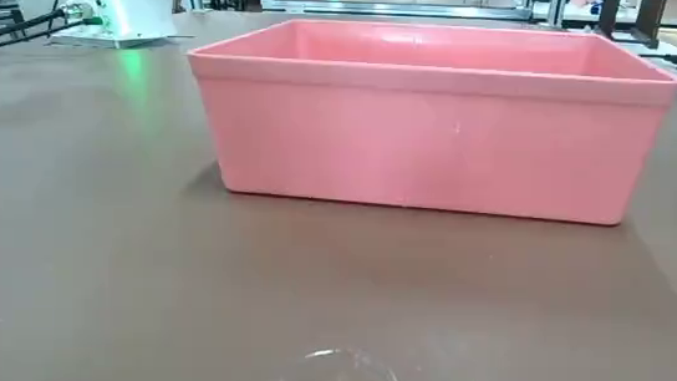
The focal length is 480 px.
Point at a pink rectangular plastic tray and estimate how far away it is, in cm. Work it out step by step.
Location: (503, 122)
Edges: (202, 94), (656, 134)
Apparent span = √((656 - 202)² + (134 - 94)²) = 456 px
Physical span ≈ 29.9 cm
Distance from the camera = focal length · physical span / apparent span = 480 · 29.9 / 456 = 31.5 cm
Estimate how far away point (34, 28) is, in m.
0.954
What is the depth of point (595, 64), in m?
0.463
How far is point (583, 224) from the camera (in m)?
0.345
